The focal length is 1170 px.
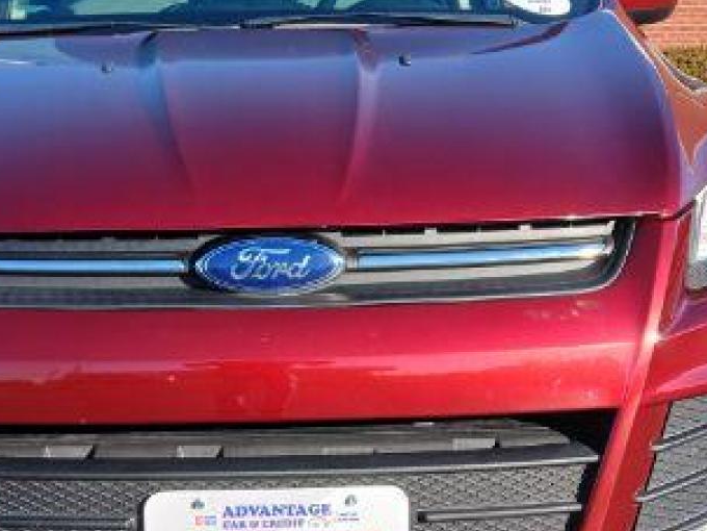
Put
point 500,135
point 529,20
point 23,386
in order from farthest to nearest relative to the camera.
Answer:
1. point 529,20
2. point 500,135
3. point 23,386

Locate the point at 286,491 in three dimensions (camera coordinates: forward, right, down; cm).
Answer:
(160, -9, 31)

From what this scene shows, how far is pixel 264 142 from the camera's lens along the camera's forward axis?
5.90 ft

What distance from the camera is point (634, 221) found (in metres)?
1.77

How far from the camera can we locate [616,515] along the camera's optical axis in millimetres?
1693

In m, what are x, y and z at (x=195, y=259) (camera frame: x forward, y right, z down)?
(1.66, -0.23, -0.01)

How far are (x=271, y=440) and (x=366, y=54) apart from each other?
0.85 meters

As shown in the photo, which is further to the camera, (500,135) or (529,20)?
(529,20)

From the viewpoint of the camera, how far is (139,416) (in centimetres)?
157

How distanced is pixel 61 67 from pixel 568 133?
909 mm

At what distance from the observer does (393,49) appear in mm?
2228

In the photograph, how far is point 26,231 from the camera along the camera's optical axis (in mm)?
1648

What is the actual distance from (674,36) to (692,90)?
10.7m

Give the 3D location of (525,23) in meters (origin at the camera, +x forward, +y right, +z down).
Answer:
(2.46, 0.35, -0.50)

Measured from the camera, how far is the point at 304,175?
1.73 meters

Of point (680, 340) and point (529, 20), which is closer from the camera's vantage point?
point (680, 340)

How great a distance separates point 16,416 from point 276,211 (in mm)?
464

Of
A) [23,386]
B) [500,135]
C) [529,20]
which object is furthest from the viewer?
[529,20]

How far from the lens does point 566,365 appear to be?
1.63 metres

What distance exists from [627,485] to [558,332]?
251 mm

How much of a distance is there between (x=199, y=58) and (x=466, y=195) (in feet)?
2.15

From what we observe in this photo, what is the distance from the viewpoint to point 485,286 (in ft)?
5.56
